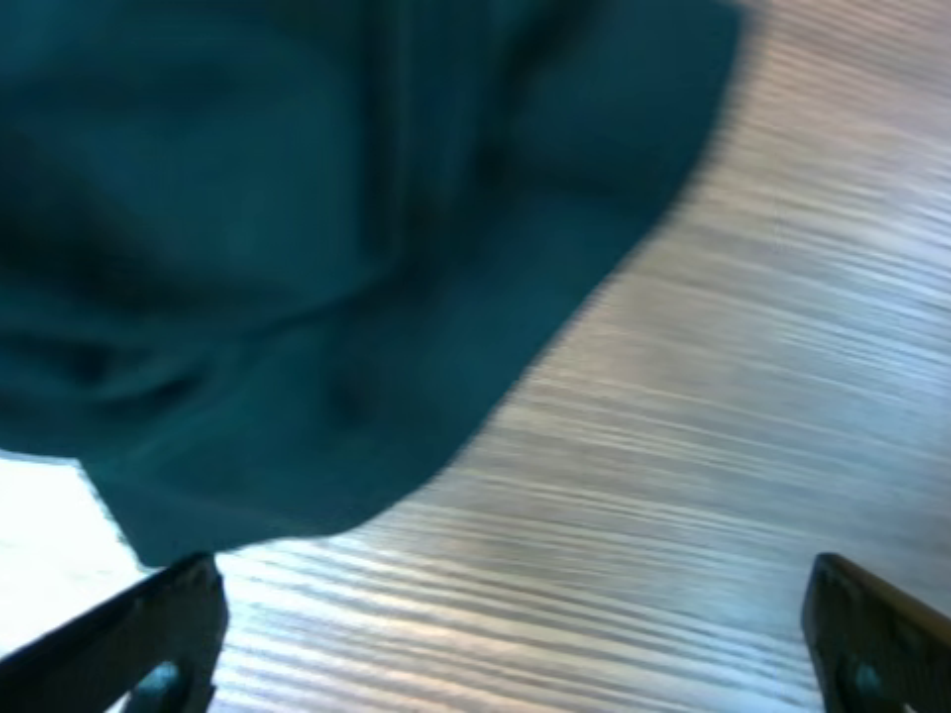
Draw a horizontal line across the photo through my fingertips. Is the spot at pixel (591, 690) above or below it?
Below
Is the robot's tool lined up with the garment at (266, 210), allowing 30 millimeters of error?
Nope
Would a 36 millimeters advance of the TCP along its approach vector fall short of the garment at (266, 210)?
Yep
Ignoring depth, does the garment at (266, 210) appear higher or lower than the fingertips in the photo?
Higher
